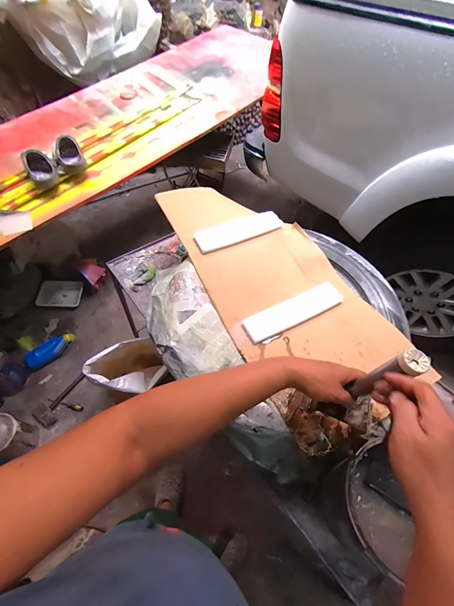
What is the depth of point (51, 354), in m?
1.572
